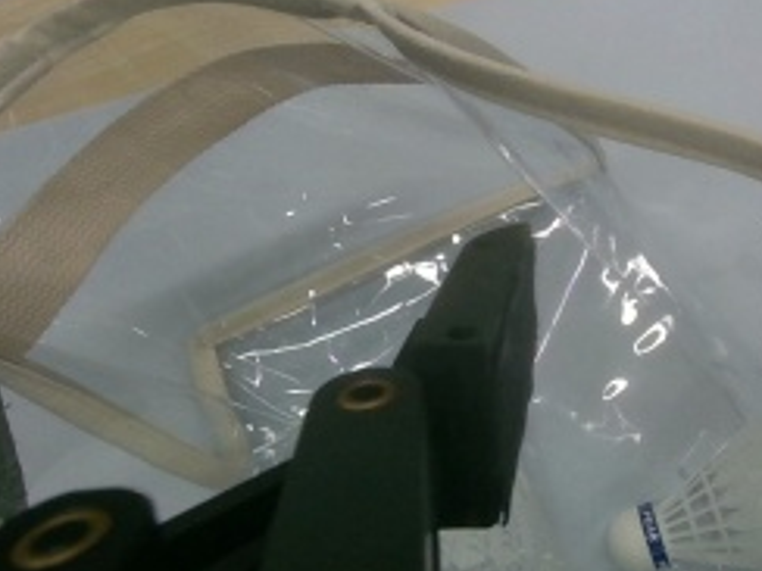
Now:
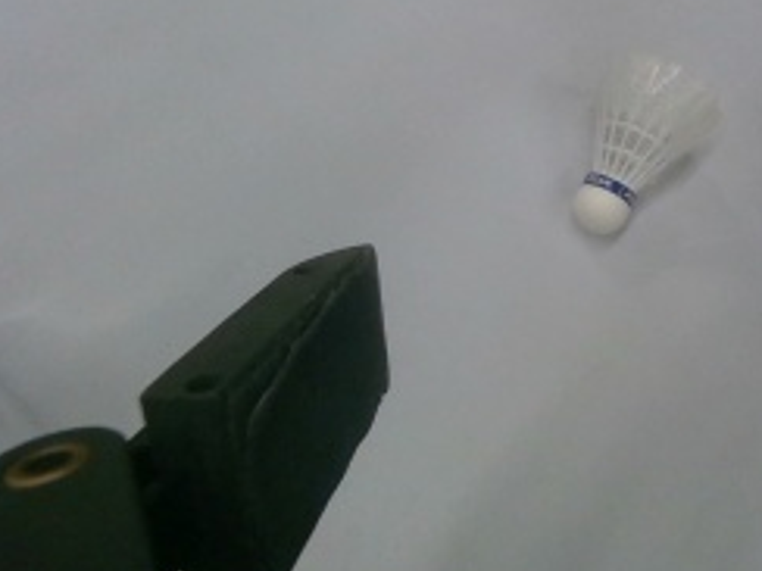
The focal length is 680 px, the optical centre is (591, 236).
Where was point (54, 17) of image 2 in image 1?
[686, 14]
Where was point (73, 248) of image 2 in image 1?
[689, 180]
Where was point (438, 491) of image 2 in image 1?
out of view
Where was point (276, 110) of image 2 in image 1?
out of view
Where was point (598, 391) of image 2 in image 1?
out of view
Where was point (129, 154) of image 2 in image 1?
[725, 123]
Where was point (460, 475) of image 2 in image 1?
out of view
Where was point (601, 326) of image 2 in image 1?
out of view
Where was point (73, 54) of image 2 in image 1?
[696, 43]
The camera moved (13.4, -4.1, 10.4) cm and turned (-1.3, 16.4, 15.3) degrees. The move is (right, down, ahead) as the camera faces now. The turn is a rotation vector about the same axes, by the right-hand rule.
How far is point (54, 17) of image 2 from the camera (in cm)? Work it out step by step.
Same point in image 1: (686, 14)
Lens distortion: small
With the camera's turn undone = (686, 14) rotated by (1.3, -16.4, -15.3) degrees = (426, 2)
Disparity in x = 426 - 54 = 372 px
Pixels from centre = 426 - 591 = -165 px
Depth = (focal length * move right - pixels from centre * move ahead) / disparity = (680 * 13.4 - (-165) * 10.4) / 372 = (9112 - (-1716)) / 372 = 10828 / 372 = 29.1 cm
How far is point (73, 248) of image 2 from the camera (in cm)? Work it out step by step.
Same point in image 1: (689, 180)
Lens distortion: small
With the camera's turn undone = (689, 180) rotated by (1.3, -16.4, -15.3) degrees = (475, 166)
Disparity in x = 475 - 73 = 402 px
Pixels from centre = 475 - 591 = -116 px
Depth = (focal length * move right - pixels from centre * move ahead) / disparity = (680 * 13.4 - (-116) * 10.4) / 402 = (9112 - (-1206.4)) / 402 = 10318.4 / 402 = 25.7 cm
